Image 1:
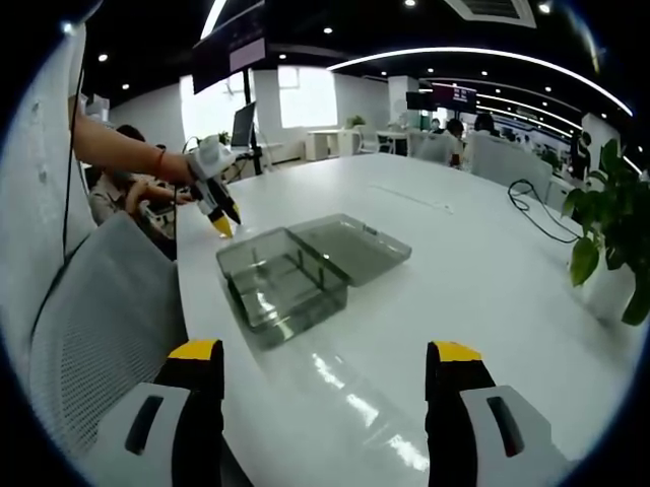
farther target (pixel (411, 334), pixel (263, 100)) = Pixel (263, 100).
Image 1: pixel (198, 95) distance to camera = 3.13 meters.
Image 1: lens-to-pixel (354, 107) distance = 5.06 meters.
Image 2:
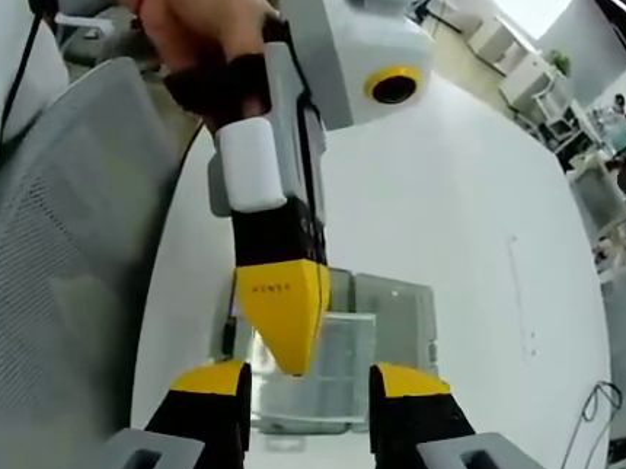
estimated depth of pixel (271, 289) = 0.10 meters.
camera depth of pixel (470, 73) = 2.96 meters.
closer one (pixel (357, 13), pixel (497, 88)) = Pixel (357, 13).
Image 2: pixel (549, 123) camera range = 2.40 meters.
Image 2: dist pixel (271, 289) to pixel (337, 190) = 0.32 meters.
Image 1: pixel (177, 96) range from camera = 2.87 meters.
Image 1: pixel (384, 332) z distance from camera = 0.21 meters.
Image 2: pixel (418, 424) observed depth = 0.07 meters.
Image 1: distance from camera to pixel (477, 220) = 0.42 meters.
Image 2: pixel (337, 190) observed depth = 0.40 meters.
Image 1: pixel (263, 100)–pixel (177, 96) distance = 2.04 meters.
